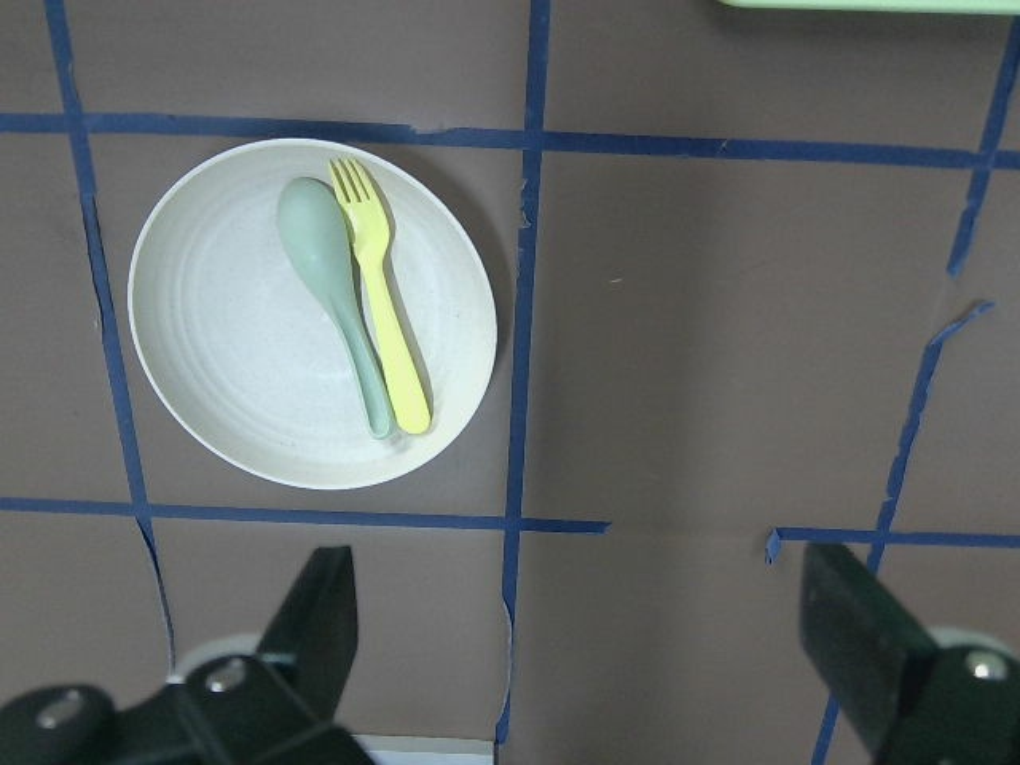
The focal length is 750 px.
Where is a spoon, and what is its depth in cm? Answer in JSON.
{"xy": [337, 279], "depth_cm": 40.1}
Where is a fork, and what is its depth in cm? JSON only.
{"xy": [384, 311], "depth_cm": 41.4}
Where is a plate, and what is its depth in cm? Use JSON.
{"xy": [225, 335], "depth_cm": 42.9}
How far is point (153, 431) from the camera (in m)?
0.459
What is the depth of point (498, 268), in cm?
42.0
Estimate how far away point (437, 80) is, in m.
0.382
